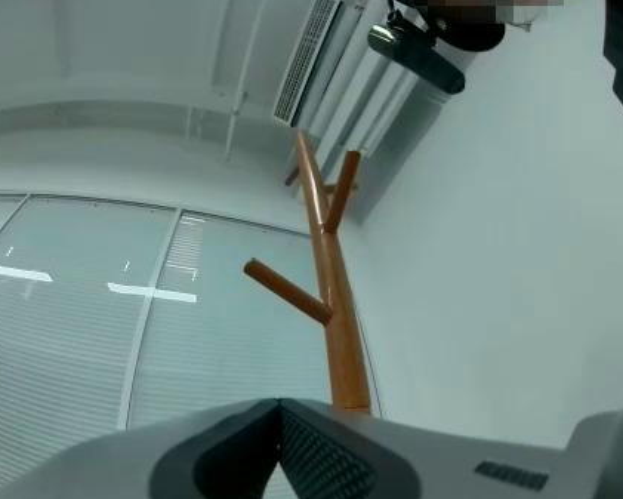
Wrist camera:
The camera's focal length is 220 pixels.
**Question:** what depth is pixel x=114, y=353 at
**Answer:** Somewhere near 53.7 cm.

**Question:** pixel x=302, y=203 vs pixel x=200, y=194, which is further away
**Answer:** That would be pixel x=302, y=203.

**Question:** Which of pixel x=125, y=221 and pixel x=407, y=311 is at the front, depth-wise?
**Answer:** Pixel x=125, y=221, I think.

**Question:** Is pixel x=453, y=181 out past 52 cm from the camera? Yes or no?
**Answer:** Yes

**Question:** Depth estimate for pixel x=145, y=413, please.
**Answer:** 46.5 cm.

